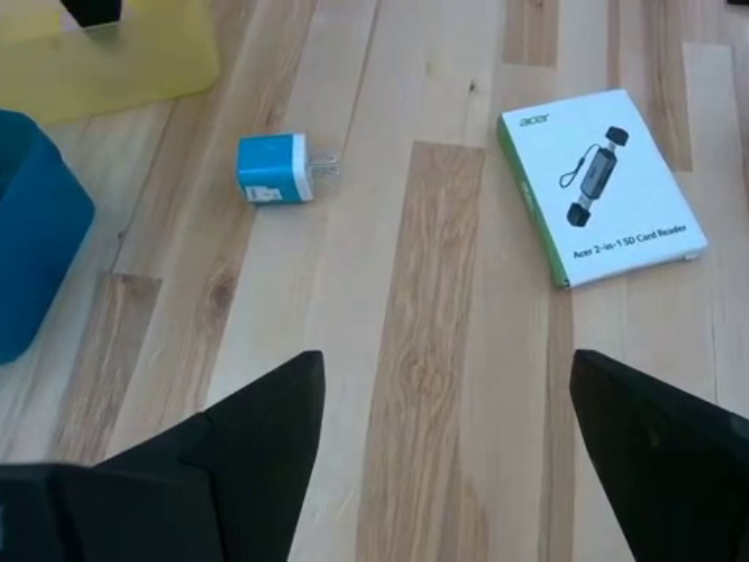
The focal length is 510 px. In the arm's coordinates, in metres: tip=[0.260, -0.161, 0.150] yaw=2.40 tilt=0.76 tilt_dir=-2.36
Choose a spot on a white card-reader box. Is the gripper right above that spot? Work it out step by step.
White card-reader box: at (601, 184)
Where the gripper would land: (414, 451)
Offset right in the image ≈ 0.111 m
Offset up in the image ≈ 0.149 m
Image right, in the arm's axes = (cos(yaw), sin(yaw)) = (cos(2.40), sin(2.40)) = (-0.737, 0.675)
Image up, in the arm's axes = (-sin(yaw), cos(yaw)) = (-0.675, -0.737)
Move = offset right × image right + offset up × image up = 0.111 × (-0.737, 0.675) + 0.149 × (-0.675, -0.737) = (-0.182, -0.035) m
Target = tip + move = (0.260, -0.161) + (-0.182, -0.035) = (0.078, -0.196) m
Length of the move = √((-0.182)² + (-0.035)²) = 0.185 m
Lined up (within 0.02 m)? 0.185 ≥ 0.02, so no
